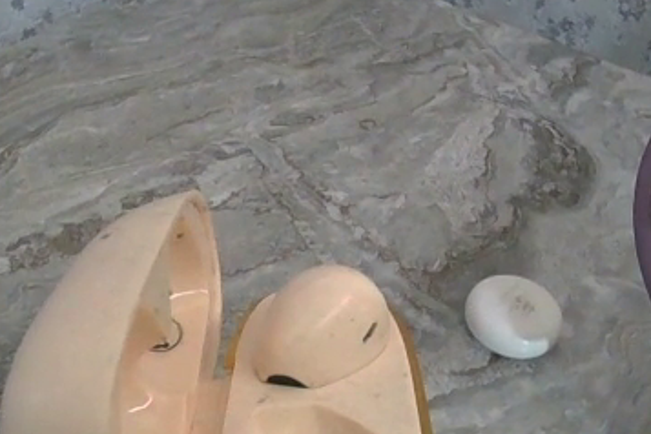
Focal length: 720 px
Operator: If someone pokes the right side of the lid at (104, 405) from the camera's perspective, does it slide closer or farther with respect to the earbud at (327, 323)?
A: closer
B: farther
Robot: B
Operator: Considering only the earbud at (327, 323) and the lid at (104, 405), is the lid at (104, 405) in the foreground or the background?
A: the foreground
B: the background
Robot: A
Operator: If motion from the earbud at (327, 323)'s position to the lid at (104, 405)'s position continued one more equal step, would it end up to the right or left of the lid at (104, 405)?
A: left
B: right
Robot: A
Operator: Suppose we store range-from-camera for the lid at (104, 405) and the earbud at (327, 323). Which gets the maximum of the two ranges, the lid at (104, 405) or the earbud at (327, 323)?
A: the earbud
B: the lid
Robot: A
